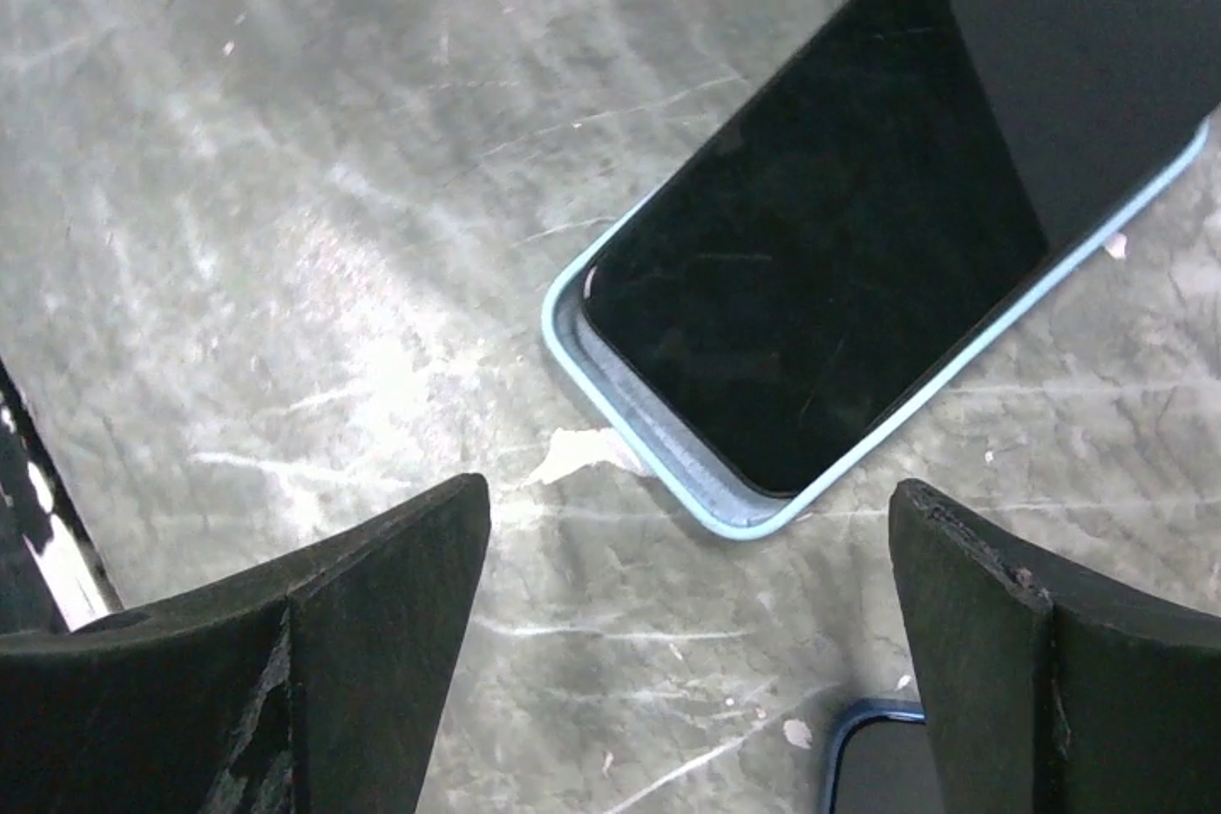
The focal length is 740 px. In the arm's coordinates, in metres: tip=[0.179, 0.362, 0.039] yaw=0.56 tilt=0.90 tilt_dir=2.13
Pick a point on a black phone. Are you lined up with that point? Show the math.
Black phone: pixel (965, 126)
Spot straight below the gripper: (692, 487)
Gap right in the picture ≈ 0.061 m
Gap up in the picture ≈ 0.081 m
Picture right, in the arm's axes = (cos(yaw), sin(yaw)) = (cos(0.56), sin(0.56)) = (0.847, 0.531)
Picture up, in the arm's axes = (-sin(yaw), cos(yaw)) = (-0.531, 0.847)
Move = gap right × picture right + gap up × picture up = 0.061 × (0.847, 0.531) + 0.081 × (-0.531, 0.847) = (0.009, 0.101) m
Goal = tip + move = (0.179, 0.362) + (0.009, 0.101) = (0.188, 0.463) m
Distance to move = √(0.009² + 0.101²) = 0.101 m
Lined up (within 0.02 m)? 0.101 ≥ 0.02, so no
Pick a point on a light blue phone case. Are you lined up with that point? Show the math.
Light blue phone case: pixel (736, 512)
Spot straight below the gripper: (692, 487)
Gap right in the picture ≈ 0.011 m
Gap up in the picture ≈ -0.007 m
Picture right, in the arm's axes = (cos(yaw), sin(yaw)) = (cos(0.56), sin(0.56)) = (0.847, 0.531)
Picture up, in the arm's axes = (-sin(yaw), cos(yaw)) = (-0.531, 0.847)
Move = gap right × picture right + gap up × picture up = 0.011 × (0.847, 0.531) + (-0.007) × (-0.531, 0.847) = (0.013, 0.000) m
Goal = tip + move = (0.179, 0.362) + (0.013, 0.000) = (0.192, 0.362) m
Distance to move = √(0.013² + 0.000²) = 0.013 m
Lined up (within 0.02 m)? 0.013 < 0.02, so yes
